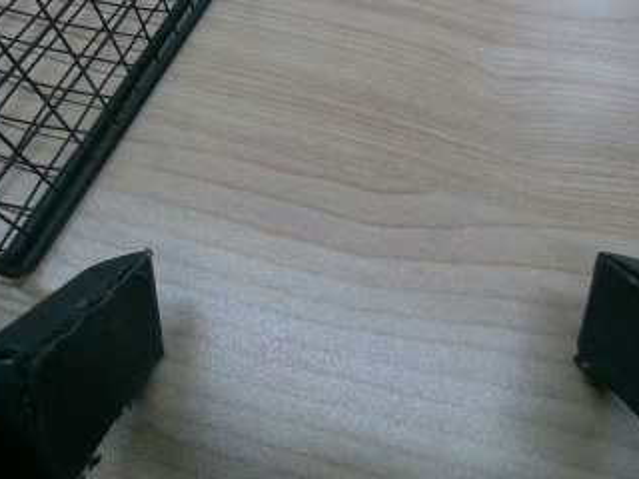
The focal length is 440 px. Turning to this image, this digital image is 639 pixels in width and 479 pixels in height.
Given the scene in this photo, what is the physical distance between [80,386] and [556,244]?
103 mm

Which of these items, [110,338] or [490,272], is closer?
[110,338]

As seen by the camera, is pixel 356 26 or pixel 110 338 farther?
pixel 356 26

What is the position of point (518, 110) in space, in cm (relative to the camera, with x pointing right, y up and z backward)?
(5.8, 3.7, -12.4)

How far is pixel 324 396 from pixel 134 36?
120 millimetres

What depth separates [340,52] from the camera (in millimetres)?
137

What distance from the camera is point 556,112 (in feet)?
0.405

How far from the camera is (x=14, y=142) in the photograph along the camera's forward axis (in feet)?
0.404

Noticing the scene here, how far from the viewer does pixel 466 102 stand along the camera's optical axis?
0.126 m

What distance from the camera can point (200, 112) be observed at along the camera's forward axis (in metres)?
0.127

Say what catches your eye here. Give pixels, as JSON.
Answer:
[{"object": "wire basket", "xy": [6, 120]}]

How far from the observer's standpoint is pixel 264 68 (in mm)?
134

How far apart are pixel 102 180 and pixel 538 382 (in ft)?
0.384

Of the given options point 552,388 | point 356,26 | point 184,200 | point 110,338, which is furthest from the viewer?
point 356,26

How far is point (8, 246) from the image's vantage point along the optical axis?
10.2cm

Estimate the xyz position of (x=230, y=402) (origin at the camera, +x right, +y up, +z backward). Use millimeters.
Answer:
(-18, -34, -91)

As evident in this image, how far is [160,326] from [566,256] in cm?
9.4

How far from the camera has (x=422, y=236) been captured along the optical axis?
10.7 centimetres
